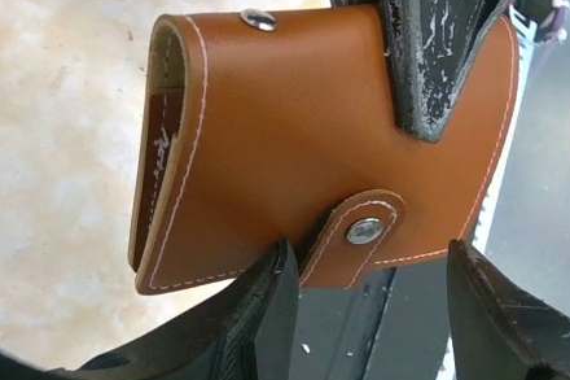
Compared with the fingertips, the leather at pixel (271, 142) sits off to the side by 0.8 inches to the left.
